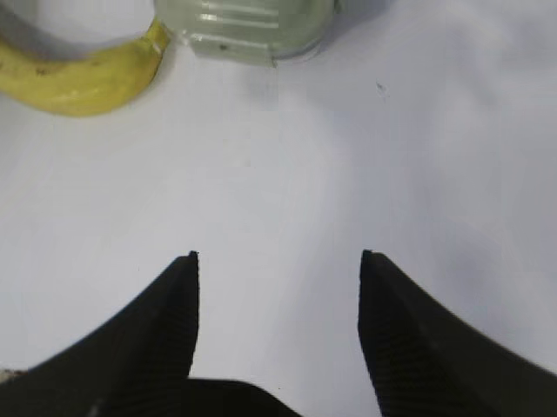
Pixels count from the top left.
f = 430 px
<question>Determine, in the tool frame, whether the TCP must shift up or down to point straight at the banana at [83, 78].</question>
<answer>Move up.</answer>
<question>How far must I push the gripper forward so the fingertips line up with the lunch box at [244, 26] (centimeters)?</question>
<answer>Close to 14.3 cm.</answer>
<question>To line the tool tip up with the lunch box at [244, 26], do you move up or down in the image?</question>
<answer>That's a move up.</answer>
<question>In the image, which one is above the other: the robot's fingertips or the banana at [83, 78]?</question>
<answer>In the image, the banana at [83, 78] is above the robot's fingertips.</answer>
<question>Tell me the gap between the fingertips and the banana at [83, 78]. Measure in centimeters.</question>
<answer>About 21.2 cm from the banana at [83, 78].</answer>
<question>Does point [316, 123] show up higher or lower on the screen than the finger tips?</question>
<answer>Point [316, 123] is higher in the shot.</answer>
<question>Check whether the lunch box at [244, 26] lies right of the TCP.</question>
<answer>No</answer>
